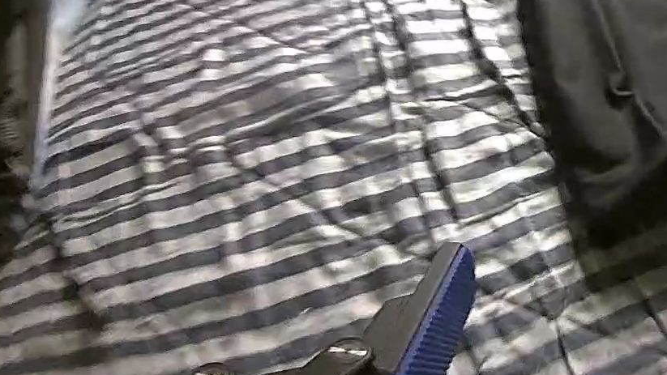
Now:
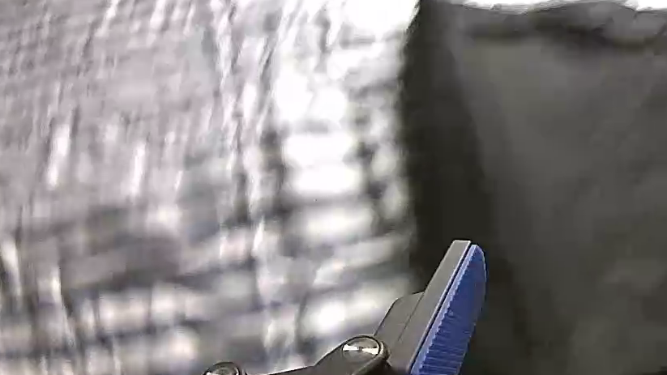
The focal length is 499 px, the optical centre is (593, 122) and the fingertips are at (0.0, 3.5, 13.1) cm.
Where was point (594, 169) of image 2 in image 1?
out of view
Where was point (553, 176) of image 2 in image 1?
[648, 39]
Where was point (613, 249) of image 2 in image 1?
out of view
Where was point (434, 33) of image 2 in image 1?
out of view
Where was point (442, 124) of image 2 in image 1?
[545, 1]
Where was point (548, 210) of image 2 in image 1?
[645, 61]
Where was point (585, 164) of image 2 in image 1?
out of view
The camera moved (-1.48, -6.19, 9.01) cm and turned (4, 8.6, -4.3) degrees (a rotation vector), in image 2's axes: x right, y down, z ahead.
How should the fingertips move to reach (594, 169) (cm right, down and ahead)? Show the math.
In image 1: out of view, so can't triangulate
Depth by eye ≈ 24.2 cm
Right of the camera = (x − centre x) × depth ÷ focal length = (594 − 593) × 24.2 ÷ 499 = 0.0 cm
Down from the camera = (y − centre y) × depth ÷ focal length = (169 − 122) × 24.2 ÷ 499 = 2.3 cm
From the fingertips = (right, down, depth) − fingertips = (0.0, 2.3, 24.2) − (0.0, 3.5, 13.1) = (0.0, -1.2, 11.1) cm
Between the fingers? no
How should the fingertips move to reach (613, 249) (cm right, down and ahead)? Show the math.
In image 1: out of view, so can't triangulate
Depth by eye ≈ 21.8 cm
Right of the camera ≈ 0.9 cm
Down from the camera ≈ 5.7 cm
From the fingertips = (right, down, depth) − fingertips = (0.9, 5.7, 21.8) − (0.0, 3.5, 13.1) = (0.9, 2.2, 8.7) cm
Between the fingers? no
